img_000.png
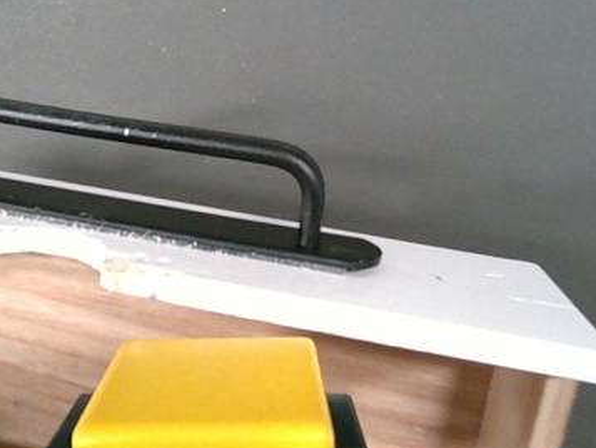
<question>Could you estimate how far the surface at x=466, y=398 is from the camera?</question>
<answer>Approx. 25.4 cm.</answer>
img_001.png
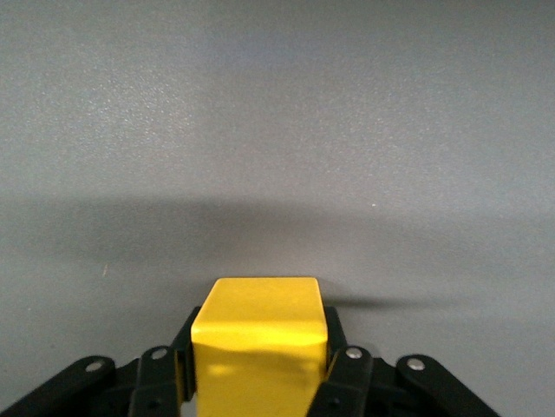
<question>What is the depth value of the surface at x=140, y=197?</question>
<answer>Approx. 16.5 cm.</answer>
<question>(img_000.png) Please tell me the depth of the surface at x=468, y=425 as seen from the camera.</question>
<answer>Approx. 25.7 cm.</answer>
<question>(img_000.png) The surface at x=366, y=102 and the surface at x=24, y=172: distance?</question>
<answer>Approx. 20.0 cm.</answer>
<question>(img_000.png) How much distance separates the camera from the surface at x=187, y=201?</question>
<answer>Approx. 36.5 cm.</answer>
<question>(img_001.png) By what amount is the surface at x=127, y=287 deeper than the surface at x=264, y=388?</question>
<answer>Approx. 4.9 cm.</answer>
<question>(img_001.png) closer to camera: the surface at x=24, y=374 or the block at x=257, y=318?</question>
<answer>The block at x=257, y=318.</answer>
